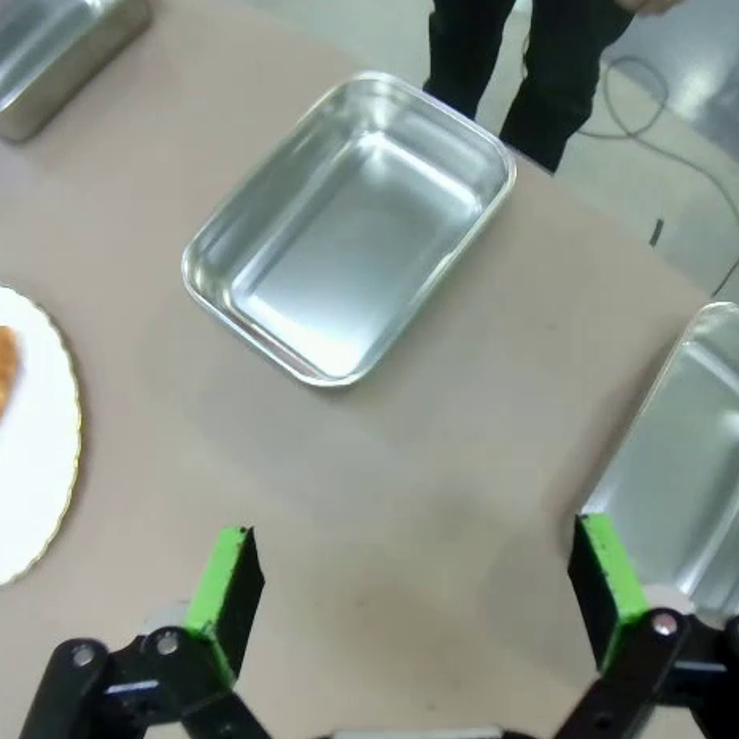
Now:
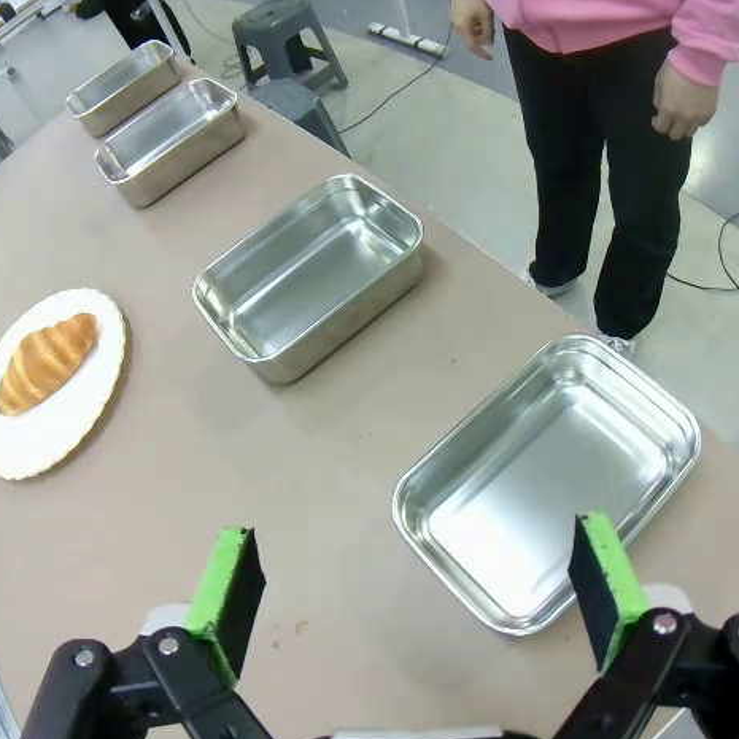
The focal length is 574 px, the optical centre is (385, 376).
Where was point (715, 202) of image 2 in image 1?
hidden
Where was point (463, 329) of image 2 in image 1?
[551, 282]
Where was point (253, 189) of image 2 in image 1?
[189, 95]
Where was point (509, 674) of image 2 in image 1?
hidden
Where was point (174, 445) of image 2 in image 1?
[202, 500]
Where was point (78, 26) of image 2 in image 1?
out of view
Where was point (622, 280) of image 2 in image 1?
[533, 138]
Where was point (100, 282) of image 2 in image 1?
out of view
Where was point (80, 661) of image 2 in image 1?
on the gripper
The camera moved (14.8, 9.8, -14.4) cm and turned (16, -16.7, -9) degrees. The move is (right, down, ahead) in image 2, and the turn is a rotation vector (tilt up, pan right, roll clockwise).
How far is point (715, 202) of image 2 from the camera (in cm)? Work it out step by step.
In image 1: hidden, so can't triangulate
Estimated depth ≈ 157.0 cm
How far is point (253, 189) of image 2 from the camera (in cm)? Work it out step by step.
In image 1: (189, 95)
Lens distortion: too large to triangulate
Estimated depth ≈ 60.5 cm
